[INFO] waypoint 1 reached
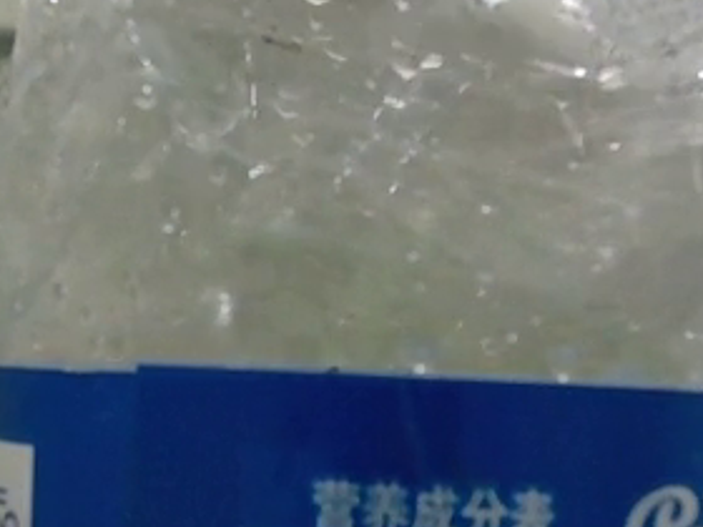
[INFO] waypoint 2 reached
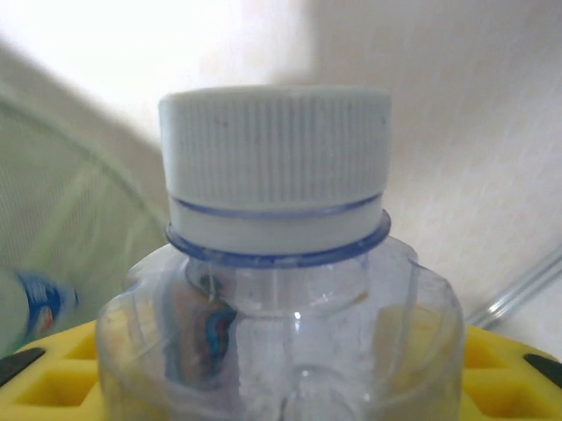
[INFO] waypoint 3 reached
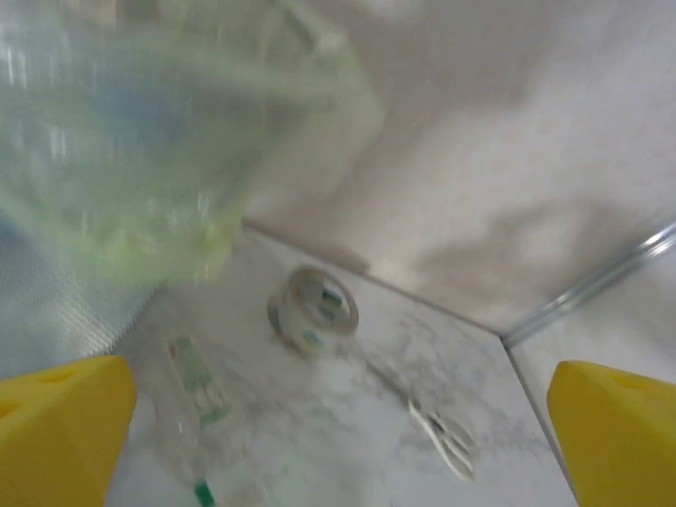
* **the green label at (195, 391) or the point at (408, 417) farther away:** point at (408, 417)
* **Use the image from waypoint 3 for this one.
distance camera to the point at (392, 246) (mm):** 645
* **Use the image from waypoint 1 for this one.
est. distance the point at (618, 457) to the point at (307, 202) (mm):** 28
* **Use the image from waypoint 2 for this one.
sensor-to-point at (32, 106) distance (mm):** 288
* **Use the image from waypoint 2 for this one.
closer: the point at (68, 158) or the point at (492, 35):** point at (68, 158)
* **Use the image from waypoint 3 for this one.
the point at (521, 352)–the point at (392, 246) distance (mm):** 427
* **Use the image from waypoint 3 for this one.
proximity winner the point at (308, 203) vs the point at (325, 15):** point at (325, 15)
